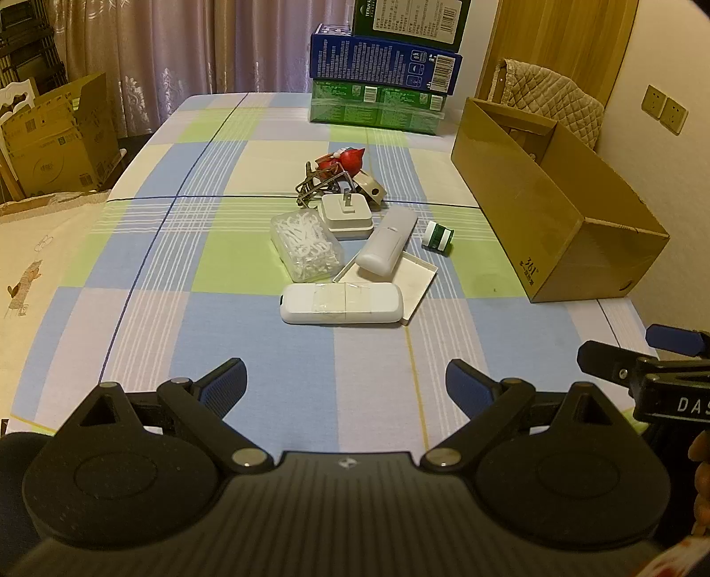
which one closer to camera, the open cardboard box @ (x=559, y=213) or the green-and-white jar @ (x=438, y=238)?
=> The open cardboard box
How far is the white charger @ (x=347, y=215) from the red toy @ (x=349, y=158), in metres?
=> 0.121 meters
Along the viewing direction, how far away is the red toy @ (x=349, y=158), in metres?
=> 0.452 meters
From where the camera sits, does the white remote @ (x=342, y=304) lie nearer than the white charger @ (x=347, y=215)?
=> Yes
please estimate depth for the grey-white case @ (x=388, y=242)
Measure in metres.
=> 0.359 meters
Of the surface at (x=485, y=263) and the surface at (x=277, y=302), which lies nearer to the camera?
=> The surface at (x=277, y=302)
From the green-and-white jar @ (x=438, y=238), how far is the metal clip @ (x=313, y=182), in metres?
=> 0.182 meters
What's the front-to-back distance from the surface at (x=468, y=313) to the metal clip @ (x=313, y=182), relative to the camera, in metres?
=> 0.094 meters
